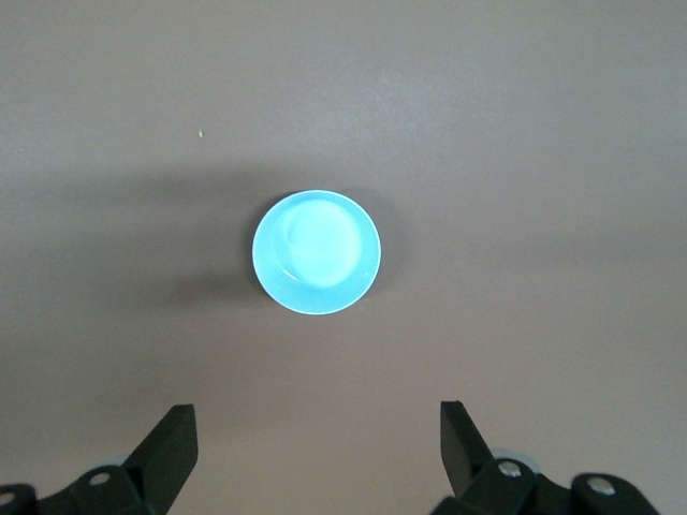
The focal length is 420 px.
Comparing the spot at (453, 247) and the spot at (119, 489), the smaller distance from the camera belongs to the spot at (119, 489).
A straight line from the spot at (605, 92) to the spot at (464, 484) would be 17 inches long.
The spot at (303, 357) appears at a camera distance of 18 inches.
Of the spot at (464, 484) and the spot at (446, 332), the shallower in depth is the spot at (464, 484).
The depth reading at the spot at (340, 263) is 17 inches.
